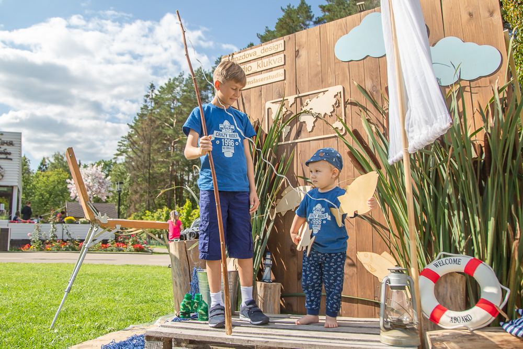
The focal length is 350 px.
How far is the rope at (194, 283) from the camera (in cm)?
236.9
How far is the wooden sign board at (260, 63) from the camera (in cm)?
304.5
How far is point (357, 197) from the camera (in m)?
1.84
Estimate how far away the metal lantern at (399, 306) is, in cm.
150.4
